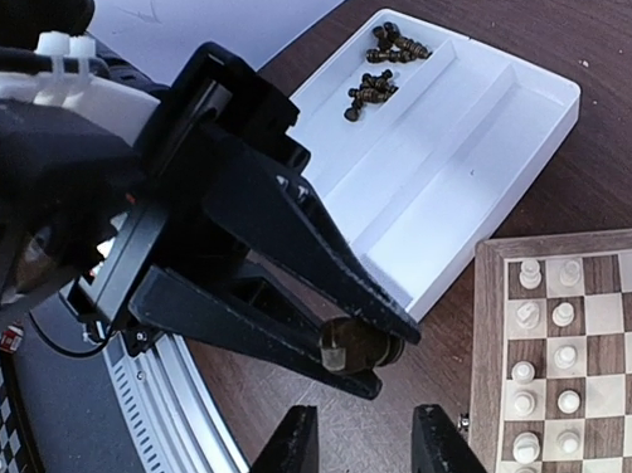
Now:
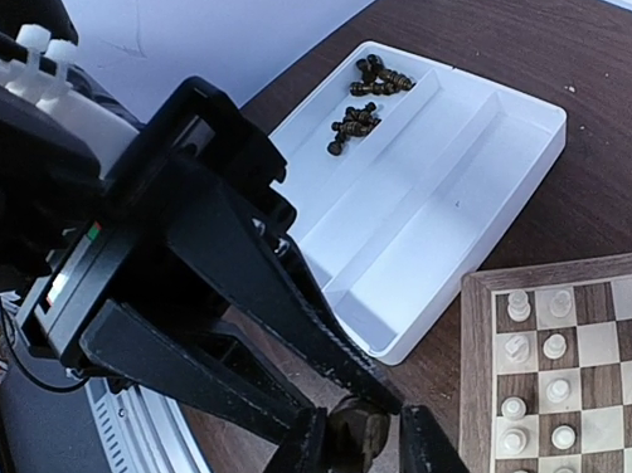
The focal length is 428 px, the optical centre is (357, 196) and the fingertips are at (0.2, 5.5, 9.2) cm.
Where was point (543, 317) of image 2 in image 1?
[553, 286]
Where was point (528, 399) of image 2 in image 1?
[536, 363]
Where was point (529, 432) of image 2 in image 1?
[537, 395]
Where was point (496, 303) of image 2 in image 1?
[508, 271]
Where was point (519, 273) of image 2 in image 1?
[531, 242]
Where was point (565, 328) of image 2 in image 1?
[574, 298]
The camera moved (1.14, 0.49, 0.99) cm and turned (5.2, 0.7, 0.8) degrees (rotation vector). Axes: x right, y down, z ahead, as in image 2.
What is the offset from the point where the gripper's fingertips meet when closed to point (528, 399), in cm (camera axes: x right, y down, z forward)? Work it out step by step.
Match in image 1: (536, 363)
Lens distortion: large, but it has little effect on this depth
Corrected for the turn = (536, 363) rotated by (-5.2, -0.7, -0.8) degrees = (540, 406)
Shift in x = 540 − 528 = 12 px
Pixels from centre = 540 − 357 = 183 px
Depth = (focal length × move right − pixels from centre × move ahead) ÷ shift = (428 × 1.14 − 183 × 0.99) ÷ 12 = (487.92 − 181.17) ÷ 12 = 306.75 ÷ 12 = 25.6 cm
Right of the camera ≈ 11.8 cm
Down from the camera ≈ 14.0 cm
Offset = (right, down, depth) − fingertips = (11.8, 14.0, 25.6) − (0.2, 5.5, 9.2) = (11.6, 8.5, 16.4) cm
Between the fingers? no
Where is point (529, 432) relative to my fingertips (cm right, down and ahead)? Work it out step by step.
Match in image 1: (537, 395)
Lens distortion: large, but it has little effect on this depth
Corrected for the turn = (537, 395) rotated by (-5.2, -0.7, -0.8) degrees = (542, 441)
Shift in x = 542 − 529 = 13 px
Pixels from centre = 542 − 357 = 185 px
Depth = (focal length × move right − pixels from centre × move ahead) ÷ shift = (428 × 1.14 − 185 × 0.99) ÷ 13 = (487.92 − 183.15) ÷ 13 = 304.77 ÷ 13 = 23.4 cm
Right of the camera ≈ 11.3 cm
Down from the camera ≈ 15.3 cm
Offset = (right, down, depth) − fingertips = (11.3, 15.3, 23.4) − (0.2, 5.5, 9.2) = (11.1, 9.8, 14.2) cm
Between the fingers? no
